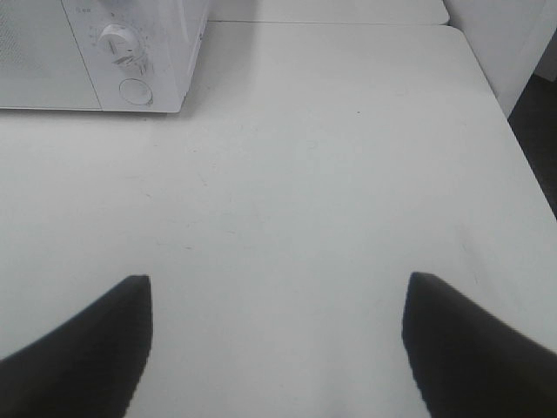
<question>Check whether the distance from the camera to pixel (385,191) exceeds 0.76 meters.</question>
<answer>No.</answer>
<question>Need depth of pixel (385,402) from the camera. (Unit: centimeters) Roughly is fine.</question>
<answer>Around 32 centimeters.</answer>
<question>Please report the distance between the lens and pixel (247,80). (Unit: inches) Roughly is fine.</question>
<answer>Around 23 inches.</answer>
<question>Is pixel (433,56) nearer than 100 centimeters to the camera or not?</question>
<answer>Yes.</answer>
